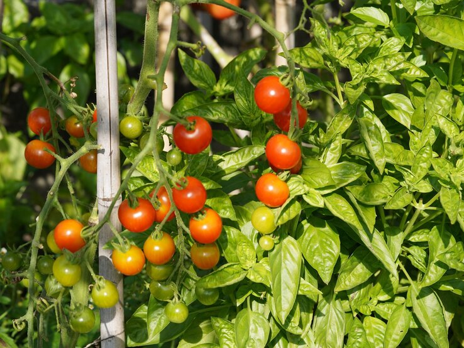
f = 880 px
- From the camera's point of view, is the cherry tomato at 193,135 or the spot at pixel 344,49 farther away?
- The spot at pixel 344,49
- What distance separates the green leaf at 285,275 from the camera (centimeters)?
- 71.6 cm
- How far does the spot at pixel 234,232 lie from the point of view of this shot (centimeters)?
- 74.9 cm
- Need depth of the spot at pixel 228,137 from the camera. (in centimeters)
- 84.9 cm
- Find the distance between the spot at pixel 294,178 and the camera. (in centimeters)
- 72.3 cm
